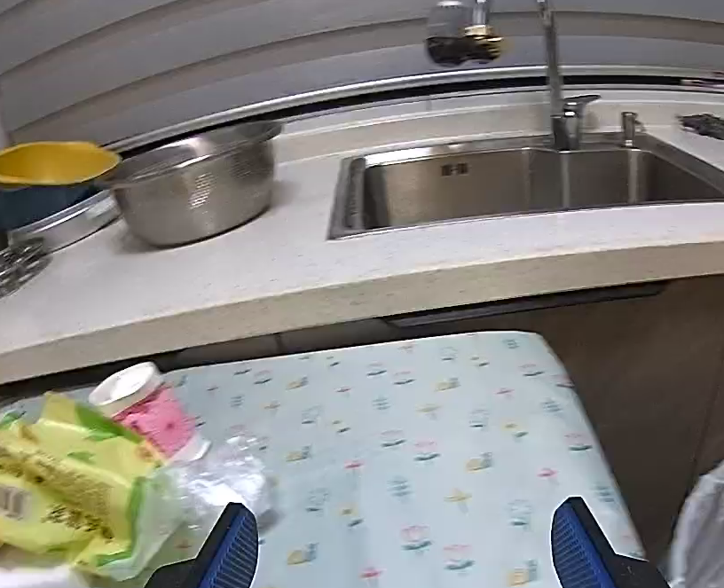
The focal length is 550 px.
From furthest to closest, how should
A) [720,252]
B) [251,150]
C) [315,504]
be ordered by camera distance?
[251,150]
[720,252]
[315,504]

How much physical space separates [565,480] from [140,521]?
0.269 metres

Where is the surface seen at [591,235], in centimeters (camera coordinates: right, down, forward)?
(22.7, -6.4, 51.8)

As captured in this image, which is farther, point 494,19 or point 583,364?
point 494,19

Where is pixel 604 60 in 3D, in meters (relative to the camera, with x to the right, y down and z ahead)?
(0.476, -0.493, 0.974)

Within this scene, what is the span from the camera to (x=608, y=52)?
0.965 meters

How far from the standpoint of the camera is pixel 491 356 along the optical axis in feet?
1.550

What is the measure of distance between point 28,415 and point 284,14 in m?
0.806

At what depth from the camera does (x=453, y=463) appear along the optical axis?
14.32 inches

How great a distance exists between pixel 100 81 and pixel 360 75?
0.529 meters

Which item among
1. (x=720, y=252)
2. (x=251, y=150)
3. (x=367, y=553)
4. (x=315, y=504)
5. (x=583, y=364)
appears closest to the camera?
(x=367, y=553)

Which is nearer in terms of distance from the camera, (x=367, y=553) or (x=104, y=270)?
(x=367, y=553)

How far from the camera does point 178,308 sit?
526 millimetres

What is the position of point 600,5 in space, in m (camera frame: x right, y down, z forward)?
(0.453, -0.595, 0.918)

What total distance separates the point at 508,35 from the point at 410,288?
725 mm

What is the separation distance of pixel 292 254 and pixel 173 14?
0.682 meters

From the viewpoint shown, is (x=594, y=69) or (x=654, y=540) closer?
(x=654, y=540)

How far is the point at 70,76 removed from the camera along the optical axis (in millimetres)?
973

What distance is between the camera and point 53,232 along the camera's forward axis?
2.743 ft

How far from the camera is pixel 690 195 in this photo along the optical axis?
2.394 ft

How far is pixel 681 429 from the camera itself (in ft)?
1.982

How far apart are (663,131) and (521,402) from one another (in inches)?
31.22

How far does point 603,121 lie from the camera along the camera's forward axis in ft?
3.136
